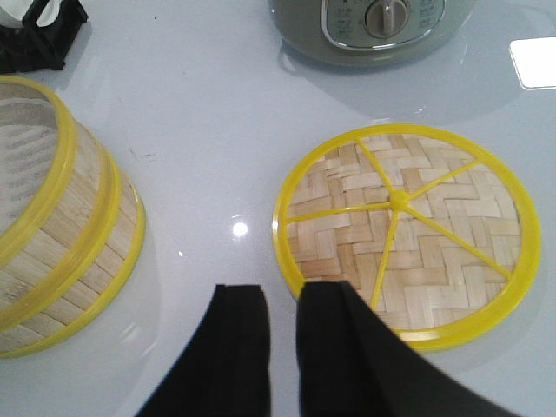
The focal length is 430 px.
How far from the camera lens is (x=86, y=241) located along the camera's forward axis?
1.140ft

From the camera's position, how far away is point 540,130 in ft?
1.393

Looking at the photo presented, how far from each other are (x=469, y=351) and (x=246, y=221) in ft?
0.718

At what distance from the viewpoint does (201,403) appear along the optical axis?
6.9 centimetres

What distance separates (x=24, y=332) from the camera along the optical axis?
0.346 m

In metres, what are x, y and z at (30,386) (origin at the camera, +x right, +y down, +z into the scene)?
(-0.205, 0.158, 0.362)

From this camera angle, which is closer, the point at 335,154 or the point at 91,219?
the point at 91,219

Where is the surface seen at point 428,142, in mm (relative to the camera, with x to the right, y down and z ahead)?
(146, -54, 409)

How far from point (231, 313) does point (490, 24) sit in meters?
0.553

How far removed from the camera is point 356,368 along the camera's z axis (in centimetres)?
8.2

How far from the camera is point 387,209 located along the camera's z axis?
358 mm

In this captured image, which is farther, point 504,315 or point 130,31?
point 130,31

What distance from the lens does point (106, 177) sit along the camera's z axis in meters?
0.373

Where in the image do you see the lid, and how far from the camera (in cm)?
(405, 232), 34.6 cm

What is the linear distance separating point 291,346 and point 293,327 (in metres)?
0.015

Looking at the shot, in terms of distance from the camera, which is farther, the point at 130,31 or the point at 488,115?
the point at 130,31

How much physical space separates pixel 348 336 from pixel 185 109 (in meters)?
0.467

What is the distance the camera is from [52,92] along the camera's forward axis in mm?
352
